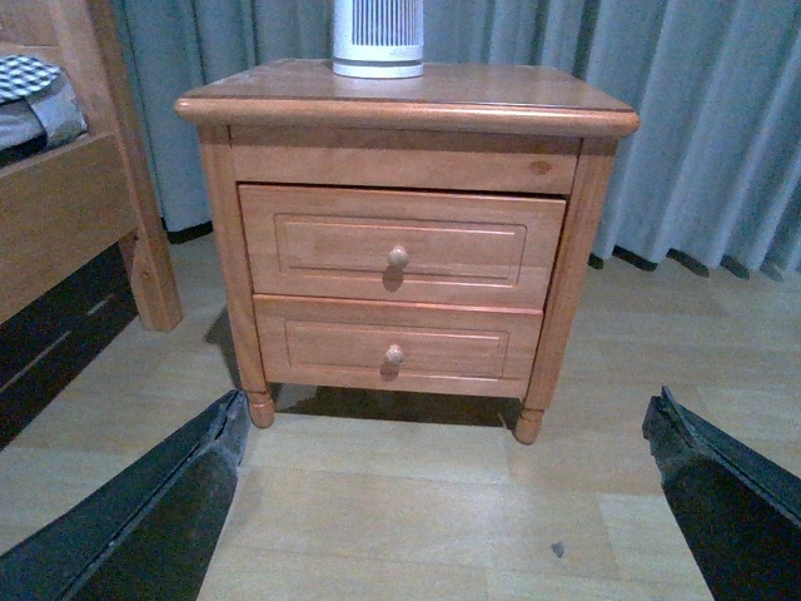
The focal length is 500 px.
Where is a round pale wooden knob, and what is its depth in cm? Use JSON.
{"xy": [393, 356], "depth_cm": 64.8}
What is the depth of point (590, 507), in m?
0.651
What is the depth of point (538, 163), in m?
0.517
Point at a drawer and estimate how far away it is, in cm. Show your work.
Position in the image: (373, 244)
Opposite edges: (247, 238), (553, 254)
Size in pixels = √((553 − 247)² + (254 − 238)²) = 306 px
Physical size ≈ 35.6 cm
Depth = focal length × physical size ÷ size in pixels = 500 × 35.6 ÷ 306 = 58.2 cm
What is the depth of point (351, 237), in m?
0.575
